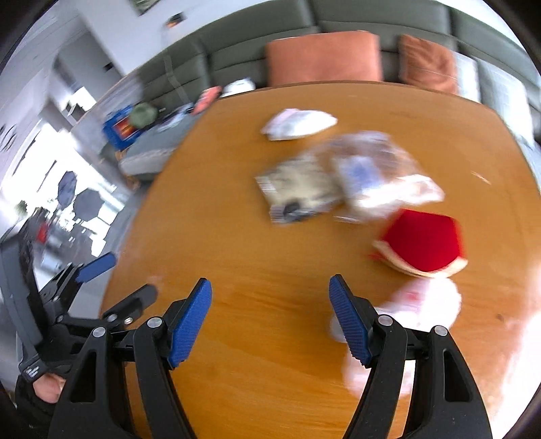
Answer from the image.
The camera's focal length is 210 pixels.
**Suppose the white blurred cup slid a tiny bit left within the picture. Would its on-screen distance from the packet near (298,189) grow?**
no

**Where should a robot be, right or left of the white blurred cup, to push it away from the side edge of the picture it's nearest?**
right

